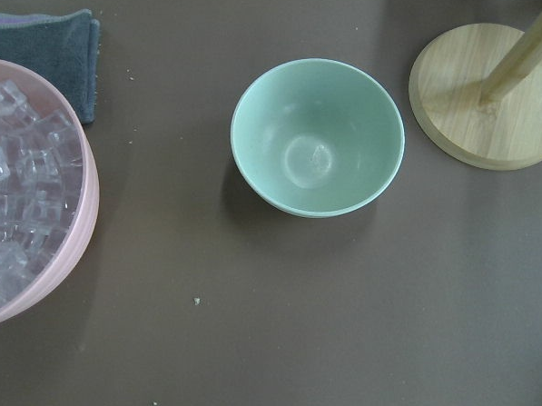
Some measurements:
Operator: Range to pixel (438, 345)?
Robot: 0.335 m
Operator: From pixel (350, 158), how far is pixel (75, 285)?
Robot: 0.255 m
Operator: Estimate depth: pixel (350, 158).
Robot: 0.361 m
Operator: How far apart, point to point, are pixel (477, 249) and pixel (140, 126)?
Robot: 0.319 m
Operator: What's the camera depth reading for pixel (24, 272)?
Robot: 0.283 m
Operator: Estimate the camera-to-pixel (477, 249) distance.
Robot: 0.358 m
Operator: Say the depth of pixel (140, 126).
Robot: 0.390 m
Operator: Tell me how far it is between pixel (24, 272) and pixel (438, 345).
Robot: 0.313 m
